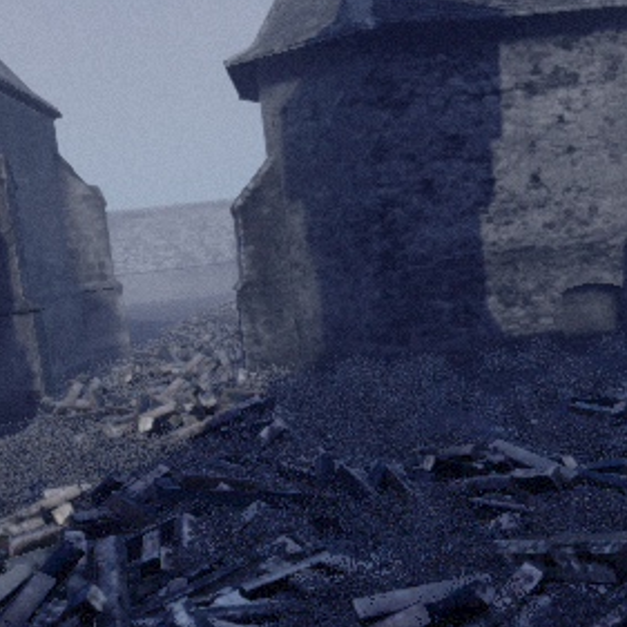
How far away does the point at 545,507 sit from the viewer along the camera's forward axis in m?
6.41

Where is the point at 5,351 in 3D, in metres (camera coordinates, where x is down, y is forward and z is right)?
(0.76, 14.49, -6.08)

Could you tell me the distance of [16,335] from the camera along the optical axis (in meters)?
14.5

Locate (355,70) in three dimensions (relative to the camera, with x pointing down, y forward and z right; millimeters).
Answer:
(-5056, 14882, 919)

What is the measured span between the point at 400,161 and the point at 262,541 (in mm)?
9755

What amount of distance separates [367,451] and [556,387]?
3636 mm

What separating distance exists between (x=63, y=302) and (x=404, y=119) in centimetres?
1077

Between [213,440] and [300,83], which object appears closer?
[213,440]

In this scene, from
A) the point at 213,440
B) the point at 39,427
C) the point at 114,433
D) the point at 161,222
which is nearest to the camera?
the point at 213,440

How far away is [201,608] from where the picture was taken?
18.9 ft

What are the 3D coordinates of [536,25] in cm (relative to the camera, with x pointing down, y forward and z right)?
(-592, 1455, 462)

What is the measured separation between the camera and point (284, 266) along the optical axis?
16.8 metres

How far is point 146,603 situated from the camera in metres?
5.88

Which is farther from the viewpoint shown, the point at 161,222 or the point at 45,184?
the point at 161,222

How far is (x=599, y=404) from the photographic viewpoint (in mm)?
10235

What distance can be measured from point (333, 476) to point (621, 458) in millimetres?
3199

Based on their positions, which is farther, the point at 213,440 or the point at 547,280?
the point at 547,280

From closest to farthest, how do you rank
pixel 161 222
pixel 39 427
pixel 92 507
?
pixel 92 507, pixel 39 427, pixel 161 222

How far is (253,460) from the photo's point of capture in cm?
929

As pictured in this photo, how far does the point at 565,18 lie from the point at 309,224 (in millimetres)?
6874

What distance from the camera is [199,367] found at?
16189mm

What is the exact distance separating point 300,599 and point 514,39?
1287 centimetres

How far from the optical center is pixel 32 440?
1151cm
